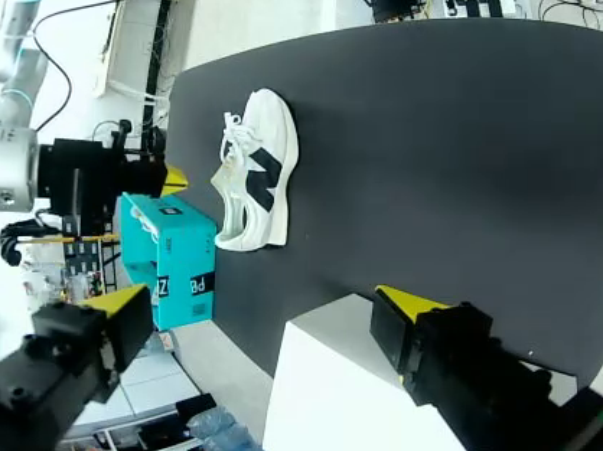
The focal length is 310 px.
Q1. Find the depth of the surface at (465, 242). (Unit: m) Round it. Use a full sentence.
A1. Along the camera's viewing axis, the surface at (465, 242) is 0.33 meters out.

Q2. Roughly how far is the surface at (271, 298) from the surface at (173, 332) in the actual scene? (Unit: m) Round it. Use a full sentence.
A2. Taking depth into account, the surface at (271, 298) and the surface at (173, 332) are 3.10 meters apart.

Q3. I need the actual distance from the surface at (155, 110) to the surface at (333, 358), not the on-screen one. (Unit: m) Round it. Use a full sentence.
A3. Measured point to point, the surface at (155, 110) and the surface at (333, 358) are 3.44 meters apart.

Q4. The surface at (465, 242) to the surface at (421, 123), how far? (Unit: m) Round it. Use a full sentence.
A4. Measured in 3D, the distance from the surface at (465, 242) to the surface at (421, 123) is 0.16 meters.

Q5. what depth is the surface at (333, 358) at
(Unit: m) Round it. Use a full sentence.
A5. The surface at (333, 358) sits 0.31 meters from the camera.

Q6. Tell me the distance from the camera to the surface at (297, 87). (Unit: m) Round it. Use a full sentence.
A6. Seen from the camera, the surface at (297, 87) lies at a depth of 0.49 meters.

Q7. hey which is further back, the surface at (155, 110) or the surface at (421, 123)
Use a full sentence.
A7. Comparing how far the surface at (155, 110) and the surface at (421, 123) are from the camera, the farther is the surface at (155, 110).

